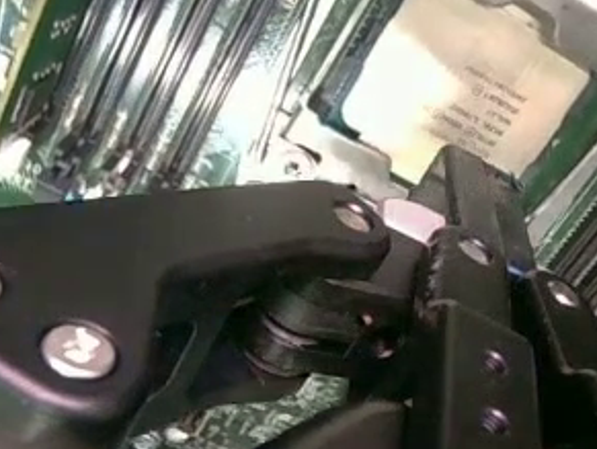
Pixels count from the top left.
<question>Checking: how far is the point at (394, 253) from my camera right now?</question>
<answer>About 12.1 cm</answer>
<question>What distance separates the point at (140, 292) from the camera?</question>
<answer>About 8.2 cm</answer>
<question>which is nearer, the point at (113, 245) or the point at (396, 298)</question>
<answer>The point at (113, 245)</answer>
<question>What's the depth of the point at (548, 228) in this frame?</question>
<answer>About 19.4 cm</answer>
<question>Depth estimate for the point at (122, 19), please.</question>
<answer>About 18.1 cm</answer>
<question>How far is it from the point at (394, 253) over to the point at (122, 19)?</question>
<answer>About 9.3 cm</answer>
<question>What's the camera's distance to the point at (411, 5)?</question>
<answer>About 16.7 cm</answer>
